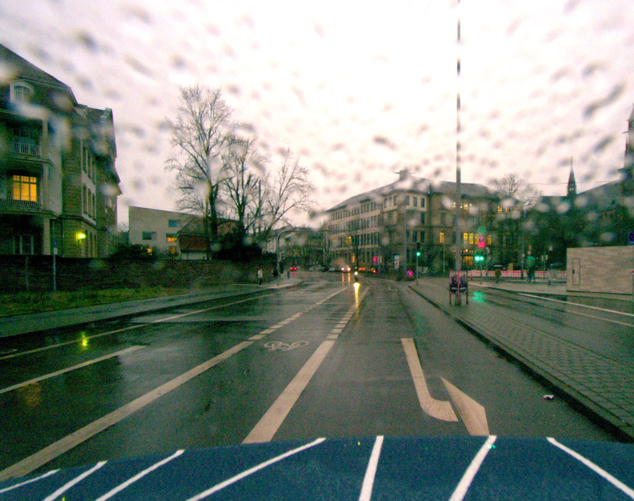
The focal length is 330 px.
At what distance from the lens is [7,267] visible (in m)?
24.2

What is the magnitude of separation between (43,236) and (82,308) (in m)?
25.5

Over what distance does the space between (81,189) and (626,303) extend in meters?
45.3

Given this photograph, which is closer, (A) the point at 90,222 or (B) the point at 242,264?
(B) the point at 242,264

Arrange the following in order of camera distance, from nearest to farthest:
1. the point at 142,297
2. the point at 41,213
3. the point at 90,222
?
the point at 142,297, the point at 41,213, the point at 90,222

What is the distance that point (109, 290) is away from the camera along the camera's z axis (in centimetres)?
2262

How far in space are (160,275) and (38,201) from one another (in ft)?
50.6

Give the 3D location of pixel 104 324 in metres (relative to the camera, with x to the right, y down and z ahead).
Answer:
(-6.55, 2.42, 12.12)

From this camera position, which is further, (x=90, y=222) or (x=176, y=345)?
(x=90, y=222)

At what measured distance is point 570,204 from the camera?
5869 cm

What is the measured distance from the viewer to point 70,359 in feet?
25.4

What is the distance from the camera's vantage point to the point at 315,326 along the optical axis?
10077 millimetres

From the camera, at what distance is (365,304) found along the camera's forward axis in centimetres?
1503

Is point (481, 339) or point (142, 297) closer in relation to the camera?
point (481, 339)

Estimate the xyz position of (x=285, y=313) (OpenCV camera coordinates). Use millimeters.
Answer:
(-1026, 2471, 13372)

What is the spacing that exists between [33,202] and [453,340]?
3769 cm

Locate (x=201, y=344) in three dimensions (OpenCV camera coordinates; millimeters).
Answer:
(-2538, 2216, 8330)

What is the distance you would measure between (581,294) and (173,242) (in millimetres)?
86017

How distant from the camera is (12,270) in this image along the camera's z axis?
2427 centimetres

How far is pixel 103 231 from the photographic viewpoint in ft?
155

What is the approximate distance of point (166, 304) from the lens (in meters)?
16.7

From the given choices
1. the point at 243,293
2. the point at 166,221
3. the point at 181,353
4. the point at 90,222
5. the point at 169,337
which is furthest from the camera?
the point at 166,221

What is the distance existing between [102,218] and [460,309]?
158 feet
